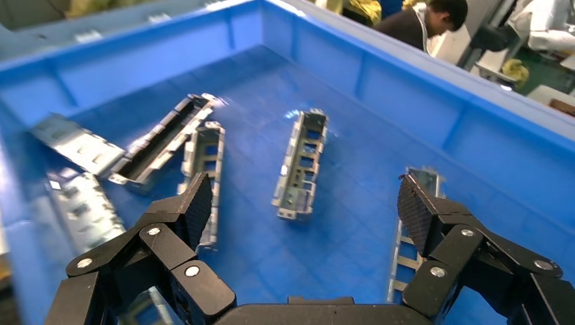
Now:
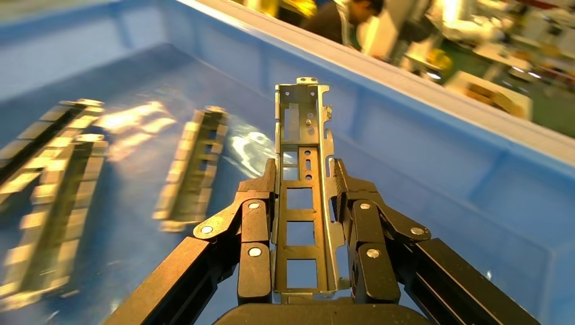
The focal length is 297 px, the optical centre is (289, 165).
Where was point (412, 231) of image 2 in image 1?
on the gripper
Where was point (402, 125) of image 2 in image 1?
[503, 142]
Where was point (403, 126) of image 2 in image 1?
[505, 143]
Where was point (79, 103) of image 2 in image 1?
[200, 97]
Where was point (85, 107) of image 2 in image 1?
[207, 101]
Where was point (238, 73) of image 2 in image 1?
[332, 78]
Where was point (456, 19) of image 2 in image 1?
[546, 27]
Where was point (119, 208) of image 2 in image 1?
[233, 191]
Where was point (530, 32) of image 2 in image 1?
out of view
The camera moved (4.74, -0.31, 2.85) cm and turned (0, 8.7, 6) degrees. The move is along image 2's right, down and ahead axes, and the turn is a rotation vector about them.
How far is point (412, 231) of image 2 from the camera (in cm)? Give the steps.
Match in image 1: it moves with the camera, so can't triangulate
Estimated depth ≈ 9.6 cm
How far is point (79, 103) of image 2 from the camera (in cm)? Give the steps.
Match in image 1: (200, 97)
Lens distortion: small
With the camera's turn undone = (200, 97) rotated by (0, -8.7, -6) degrees = (141, 106)
Parallax in x = 141 − 79 = 62 px
Pixels from centre = 141 − 289 = -148 px
Depth = (focal length × move right − pixels from centre × move ahead) ÷ parallax = (297 × 4.74 − (-148) × 2.85) ÷ 62 = (1407.78 − (-421.8)) ÷ 62 = 1829.58 ÷ 62 = 29.5 cm
